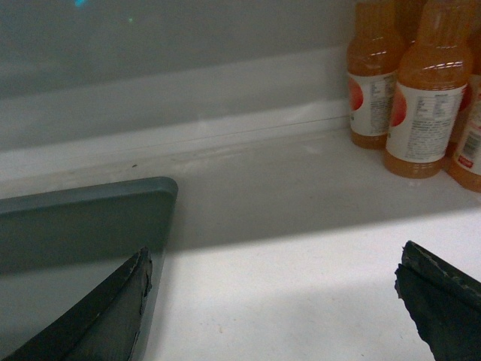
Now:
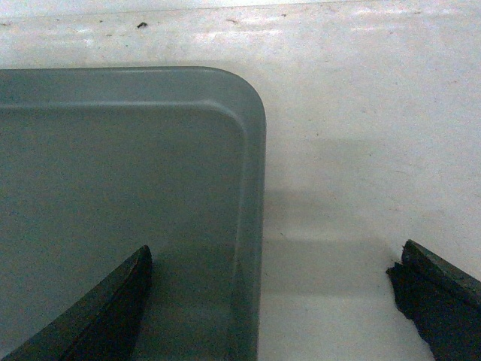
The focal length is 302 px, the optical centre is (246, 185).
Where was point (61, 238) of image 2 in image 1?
[107, 238]
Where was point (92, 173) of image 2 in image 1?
[116, 218]
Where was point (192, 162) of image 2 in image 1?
[152, 210]
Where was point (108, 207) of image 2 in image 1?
[123, 227]
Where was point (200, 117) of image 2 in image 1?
[156, 196]
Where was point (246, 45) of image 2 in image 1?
[176, 170]
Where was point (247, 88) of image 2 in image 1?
[172, 184]
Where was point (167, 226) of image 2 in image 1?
[144, 228]
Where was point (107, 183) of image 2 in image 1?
[122, 220]
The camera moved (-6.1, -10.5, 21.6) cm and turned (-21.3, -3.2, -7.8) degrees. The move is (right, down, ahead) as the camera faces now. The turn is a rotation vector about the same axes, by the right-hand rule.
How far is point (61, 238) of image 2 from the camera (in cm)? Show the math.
In image 1: (107, 238)
Lens distortion: small
Without the rotation = (107, 238) rotated by (21.3, 3.2, 7.8) degrees = (127, 107)
Disparity in y = 107 - 238 = -131 px
Pixels from centre = 107 - 185 = -78 px
Depth = (focal length * move down - pixels from centre * move ahead) / disparity = (302 * (-10.5) - (-78) * 21.6) / (-131) = (-3171 - (-1684.8)) / (-131) = -1486.2 / (-131) = 11.3 cm
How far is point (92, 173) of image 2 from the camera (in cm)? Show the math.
In image 1: (116, 218)
Lens distortion: small
Without the rotation = (116, 218) rotated by (21.3, 3.2, 7.8) degrees = (135, 87)
Disparity in y = 87 - 173 = -86 px
Pixels from centre = 87 - 185 = -98 px
Depth = (focal length * move down - pixels from centre * move ahead) / disparity = (302 * (-10.5) - (-98) * 21.6) / (-86) = (-3171 - (-2116.8)) / (-86) = -1054.2 / (-86) = 12.3 cm
